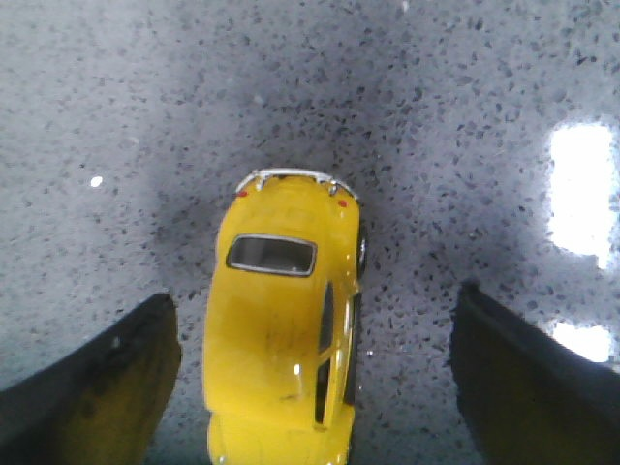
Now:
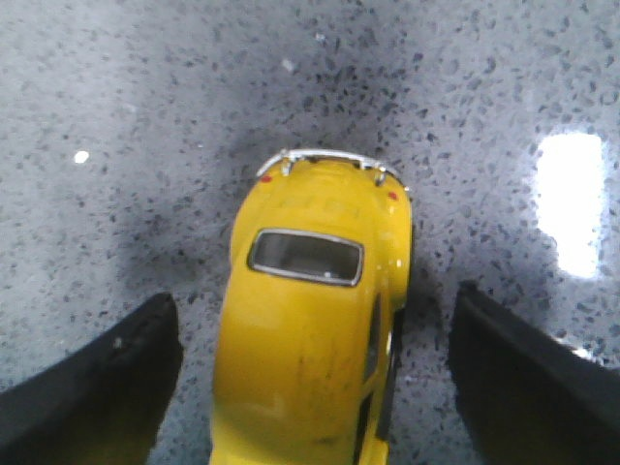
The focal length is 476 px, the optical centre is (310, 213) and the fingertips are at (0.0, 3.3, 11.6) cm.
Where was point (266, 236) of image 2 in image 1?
[243, 241]
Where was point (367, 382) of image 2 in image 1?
[324, 352]
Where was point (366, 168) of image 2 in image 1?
[321, 182]
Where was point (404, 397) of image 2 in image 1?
[367, 369]
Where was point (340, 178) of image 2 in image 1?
[300, 191]
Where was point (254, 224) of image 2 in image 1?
[233, 231]
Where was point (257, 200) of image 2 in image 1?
[236, 211]
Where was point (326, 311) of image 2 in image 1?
[287, 297]
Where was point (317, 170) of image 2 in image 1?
[283, 184]
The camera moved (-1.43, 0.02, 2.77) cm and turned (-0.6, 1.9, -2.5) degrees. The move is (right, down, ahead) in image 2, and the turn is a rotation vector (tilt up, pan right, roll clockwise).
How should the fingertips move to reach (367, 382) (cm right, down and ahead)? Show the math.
Same point in image 1: (324, 352)
Lens distortion: small
With the camera's turn undone = (324, 352) rotated by (0.6, -1.9, 2.5) degrees = (302, 347)
Disparity in x = 302 - 367 = -65 px
Pixels from centre = 302 - 310 = -8 px
Depth = (focal length * move right - pixels from centre * move ahead) / disparity = (476 * (-1.43) - (-8) * 2.77) / (-65) = (-680.68 - (-22.16)) / (-65) = -658.52 / (-65) = 10.1 cm
Right of the camera = (x - centre x) * depth / focal length = (367 - 310) * 10.1 / 476 = 1.2 cm
Down from the camera = (y - centre y) * depth / focal length = (382 - 213) * 10.1 / 476 = 3.6 cm
Offset = (right, down, depth) - fingertips = (1.2, 3.6, 10.1) - (0.0, 3.3, 11.6) = (1.2, 0.3, -1.5) cm
If I closed now, would that point be between the fingertips? yes
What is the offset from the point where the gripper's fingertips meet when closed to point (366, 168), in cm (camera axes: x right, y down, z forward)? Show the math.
Same point in image 1: (321, 182)
Lens distortion: small
With the camera's turn undone = (321, 182) rotated by (0.6, -1.9, 2.5) degrees = (307, 177)
Disparity in x = 307 - 366 = -59 px
Pixels from centre = 307 - 310 = -3 px
Depth = (focal length * move right - pixels from centre * move ahead) / disparity = (476 * (-1.43) - (-3) * 2.77) / (-59) = (-680.68 - (-8.31)) / (-59) = -672.37 / (-59) = 11.4 cm
Right of the camera = (x - centre x) * depth / focal length = (366 - 310) * 11.4 / 476 = 1.3 cm
Down from the camera = (y - centre y) * depth / focal length = (168 - 213) * 11.4 / 476 = -1.1 cm
Offset = (right, down, depth) - fingertips = (1.3, -1.1, 11.4) - (0.0, 3.3, 11.6) = (1.3, -4.4, -0.2) cm
If I closed now, would that point be between the fingertips? no
